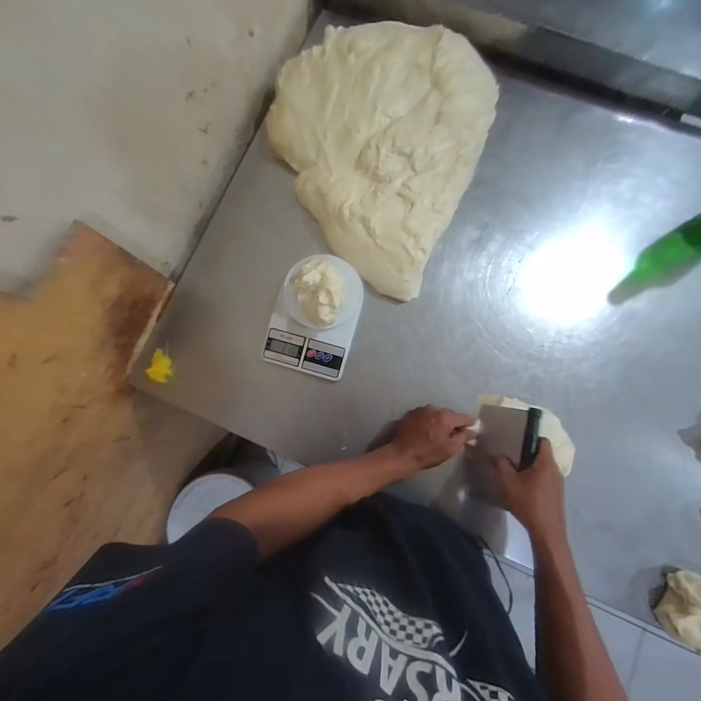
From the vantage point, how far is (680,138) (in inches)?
28.94

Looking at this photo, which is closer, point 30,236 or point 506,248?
point 30,236

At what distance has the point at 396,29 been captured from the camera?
655mm

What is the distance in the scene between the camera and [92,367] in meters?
0.536

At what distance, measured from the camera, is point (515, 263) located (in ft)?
2.087

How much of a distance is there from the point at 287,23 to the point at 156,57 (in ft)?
1.240

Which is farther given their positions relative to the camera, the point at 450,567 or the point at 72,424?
the point at 72,424

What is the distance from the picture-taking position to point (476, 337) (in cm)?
60.6

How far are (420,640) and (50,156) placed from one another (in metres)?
0.622

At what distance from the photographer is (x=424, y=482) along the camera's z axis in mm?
574

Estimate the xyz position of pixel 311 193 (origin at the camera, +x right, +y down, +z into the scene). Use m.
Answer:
(-0.073, -0.293, 0.626)

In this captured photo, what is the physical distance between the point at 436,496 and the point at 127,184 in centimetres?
69.6

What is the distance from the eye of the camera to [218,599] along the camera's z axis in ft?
0.800

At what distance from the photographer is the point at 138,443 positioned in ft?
2.443

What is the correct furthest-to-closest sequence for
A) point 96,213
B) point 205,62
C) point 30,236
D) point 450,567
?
point 205,62 → point 96,213 → point 30,236 → point 450,567

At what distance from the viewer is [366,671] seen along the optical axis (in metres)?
0.206

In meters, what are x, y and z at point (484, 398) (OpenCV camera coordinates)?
(0.231, 0.082, 0.580)

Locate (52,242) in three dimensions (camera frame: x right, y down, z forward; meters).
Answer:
(-0.387, -0.140, 0.436)

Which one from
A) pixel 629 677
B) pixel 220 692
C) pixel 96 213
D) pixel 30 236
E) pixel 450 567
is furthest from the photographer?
pixel 629 677

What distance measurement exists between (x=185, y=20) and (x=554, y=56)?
0.678 m

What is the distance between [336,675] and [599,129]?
3.201 ft

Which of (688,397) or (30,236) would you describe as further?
(688,397)

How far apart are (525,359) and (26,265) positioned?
75.2cm
